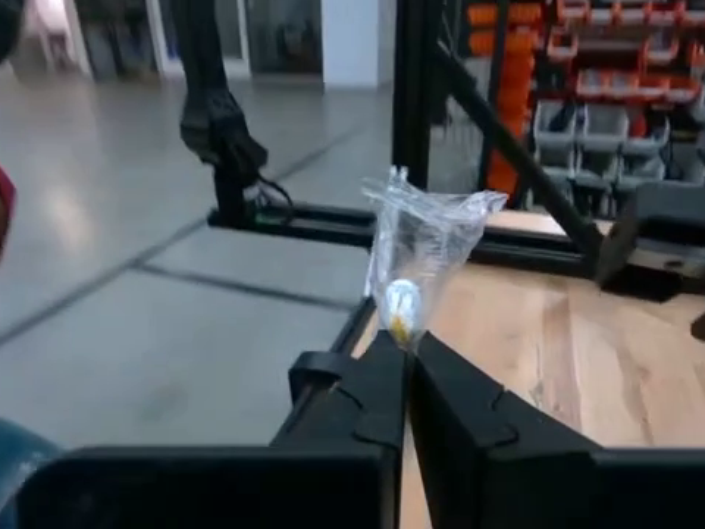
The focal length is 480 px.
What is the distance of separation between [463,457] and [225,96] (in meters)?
0.57

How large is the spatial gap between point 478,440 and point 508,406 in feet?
0.04

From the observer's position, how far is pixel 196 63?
0.52m

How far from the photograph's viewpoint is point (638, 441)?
12.68 inches

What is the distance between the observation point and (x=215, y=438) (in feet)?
4.54

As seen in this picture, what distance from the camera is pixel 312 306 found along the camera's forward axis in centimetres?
202.0

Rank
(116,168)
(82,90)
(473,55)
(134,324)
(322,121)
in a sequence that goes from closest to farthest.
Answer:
(134,324) → (473,55) → (116,168) → (322,121) → (82,90)

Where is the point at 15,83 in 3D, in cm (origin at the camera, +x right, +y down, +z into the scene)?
(-391.7, -210.8, 550.1)

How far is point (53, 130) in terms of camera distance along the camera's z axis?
14.939 feet

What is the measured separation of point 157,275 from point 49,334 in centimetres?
53.2

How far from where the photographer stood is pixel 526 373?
384 mm

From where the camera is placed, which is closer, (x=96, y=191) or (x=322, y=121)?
(x=96, y=191)

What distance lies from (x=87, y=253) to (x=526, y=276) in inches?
98.75

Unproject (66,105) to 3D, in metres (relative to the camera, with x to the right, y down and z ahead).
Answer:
(-3.095, -1.726, 5.131)

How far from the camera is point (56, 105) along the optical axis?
5092mm

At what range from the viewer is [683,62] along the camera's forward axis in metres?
1.73

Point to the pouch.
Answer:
(420,252)

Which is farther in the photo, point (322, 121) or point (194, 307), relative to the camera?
point (322, 121)
